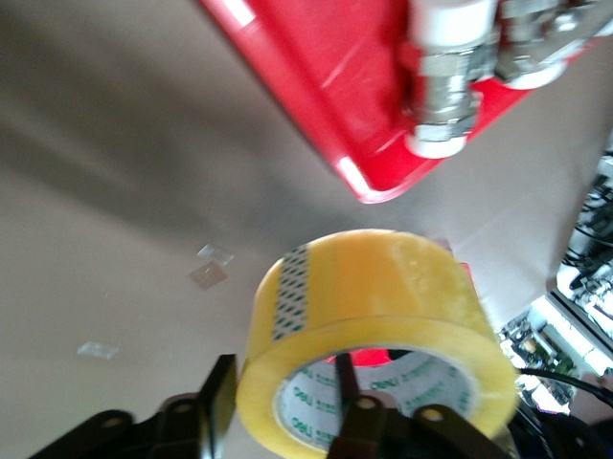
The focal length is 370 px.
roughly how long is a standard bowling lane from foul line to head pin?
It's 60 feet, or about 18.3 metres.
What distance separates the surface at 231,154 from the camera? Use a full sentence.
The range from the camera to the surface at 231,154 is 230 mm.
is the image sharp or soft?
Soft, a bit blurry
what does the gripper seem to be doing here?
It seems to be picking up or holding a roll of clear yellowish tape.
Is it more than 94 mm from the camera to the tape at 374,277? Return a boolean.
true
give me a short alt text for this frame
Tape roll at black gripper fingers, red tray nearby
